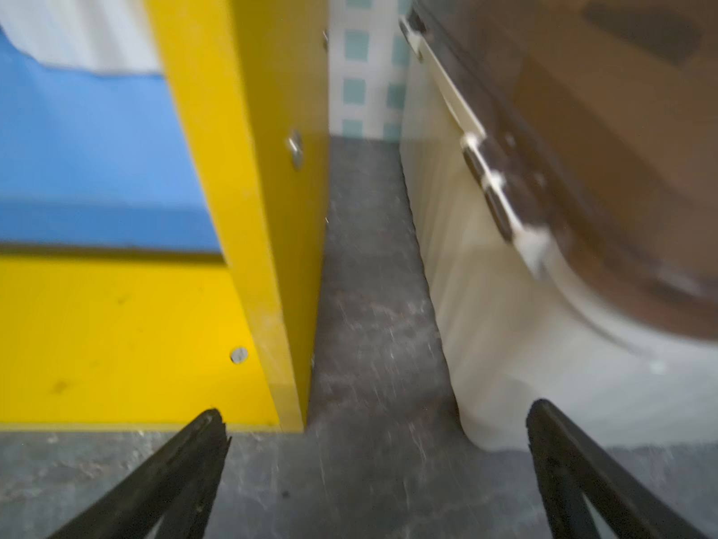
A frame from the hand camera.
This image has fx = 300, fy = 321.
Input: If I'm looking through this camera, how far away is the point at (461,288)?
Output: 6.2in
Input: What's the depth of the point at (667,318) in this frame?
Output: 2.6in
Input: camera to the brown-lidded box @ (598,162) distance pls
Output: 2.8in
